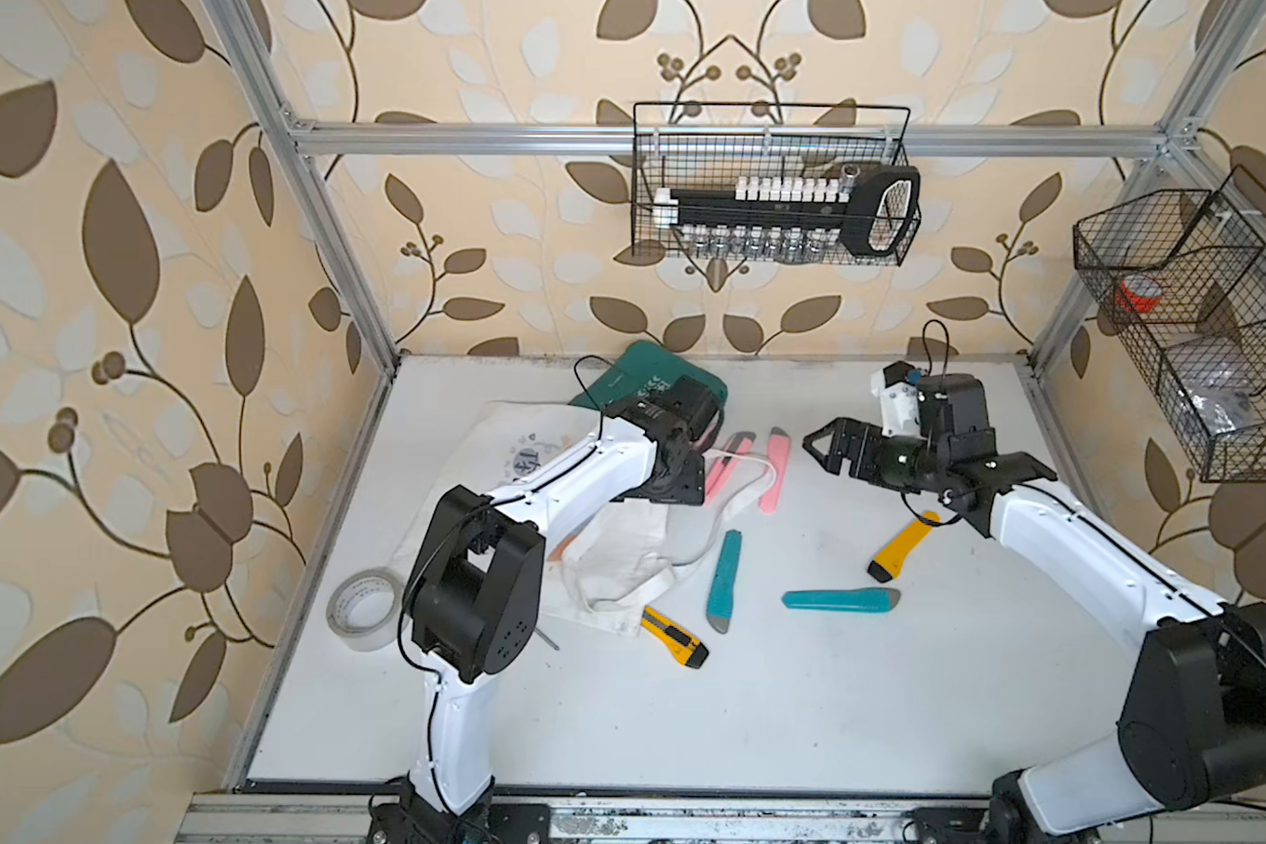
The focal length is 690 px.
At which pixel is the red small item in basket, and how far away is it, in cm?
(1136, 291), 89.3 cm
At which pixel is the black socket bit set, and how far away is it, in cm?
(873, 209), 85.1 cm
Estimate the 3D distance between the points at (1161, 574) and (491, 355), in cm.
104.3
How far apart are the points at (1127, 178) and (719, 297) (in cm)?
62.2
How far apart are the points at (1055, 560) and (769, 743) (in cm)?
42.8
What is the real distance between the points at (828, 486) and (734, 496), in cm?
14.5
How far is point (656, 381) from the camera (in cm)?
112.8
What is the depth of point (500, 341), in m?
1.231
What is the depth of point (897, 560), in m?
0.964
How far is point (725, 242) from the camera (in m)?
0.889
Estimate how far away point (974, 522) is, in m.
0.641
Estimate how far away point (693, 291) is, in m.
1.147
